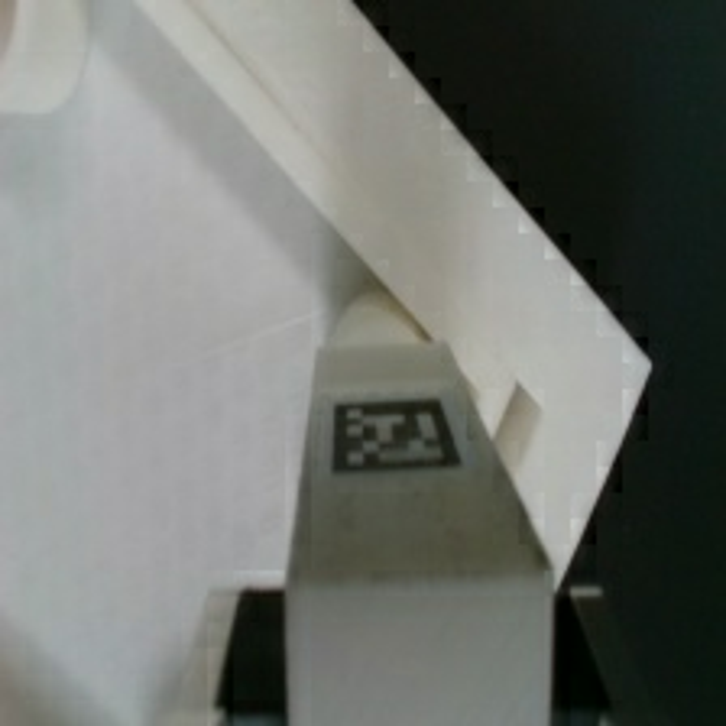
the spot at (147, 627) observed depth (inches) = 6.5
Euclidean the spot at (147, 627)–the spot at (241, 108) (inches) = 4.1
depth at the spot at (364, 166) (inches) = 4.7
extra depth of the spot at (166, 594) over the spot at (429, 260) (inches) = 1.6
distance from camera to the spot at (241, 108) (inches) = 4.6
the spot at (325, 170) vs the spot at (666, 659) nearer = spot at (325, 170)
